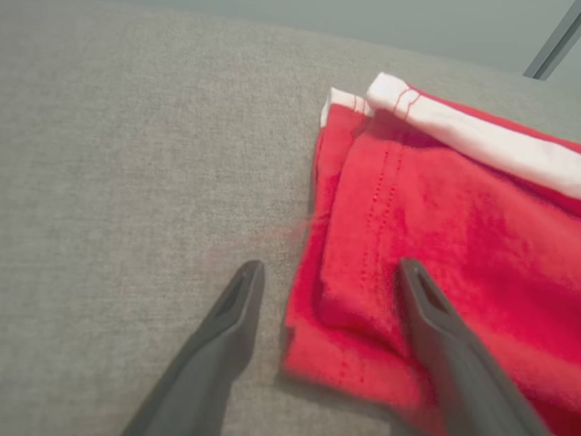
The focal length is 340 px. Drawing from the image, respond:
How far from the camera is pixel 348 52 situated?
21.5cm

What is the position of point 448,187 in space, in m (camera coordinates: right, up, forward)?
(0.052, 0.010, 0.108)

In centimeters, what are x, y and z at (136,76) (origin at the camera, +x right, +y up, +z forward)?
(-6.7, 6.1, 15.5)

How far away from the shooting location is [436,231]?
102 mm

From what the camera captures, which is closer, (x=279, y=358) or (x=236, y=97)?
(x=279, y=358)

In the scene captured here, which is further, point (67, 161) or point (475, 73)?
point (475, 73)

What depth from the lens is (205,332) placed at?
0.246 feet

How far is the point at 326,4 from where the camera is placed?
0.458 m

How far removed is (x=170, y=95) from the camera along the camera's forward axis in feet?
0.494

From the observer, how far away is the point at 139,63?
0.535ft

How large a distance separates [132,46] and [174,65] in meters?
0.025

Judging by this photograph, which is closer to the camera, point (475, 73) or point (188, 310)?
point (188, 310)

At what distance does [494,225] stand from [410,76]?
14.3cm

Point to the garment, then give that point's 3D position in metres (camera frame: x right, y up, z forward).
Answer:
(516, 271), at (0.067, -0.016, 0.093)

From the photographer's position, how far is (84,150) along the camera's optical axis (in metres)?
0.123

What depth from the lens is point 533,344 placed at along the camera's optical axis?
0.086 m

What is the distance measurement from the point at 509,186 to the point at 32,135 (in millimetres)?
165

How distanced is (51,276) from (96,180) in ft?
0.113
